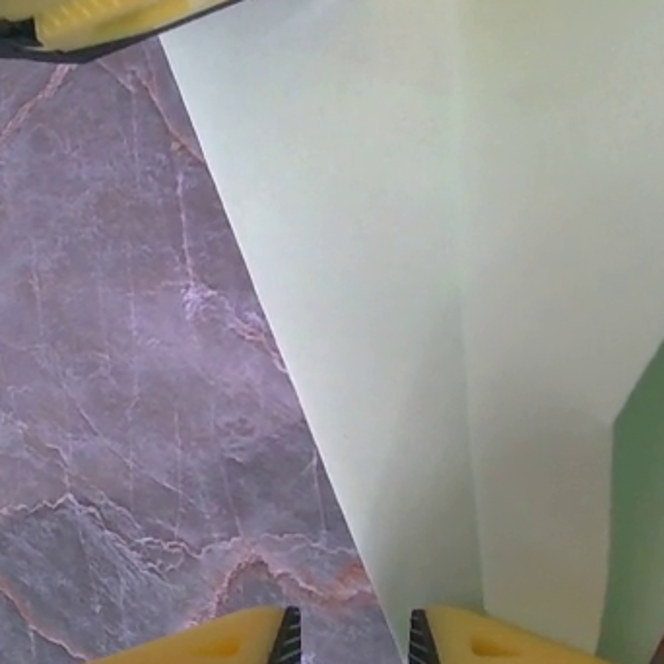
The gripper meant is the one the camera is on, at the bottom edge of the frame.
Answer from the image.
Test item: indicate whether the paper at <496, 136> is located left or right of the gripper. Reply in plain English.
Answer:
Easy: right.
image from the wrist: is it up or down to get on the paper at <496, 136>
Reply in plain English.
Answer:
Direction: up.
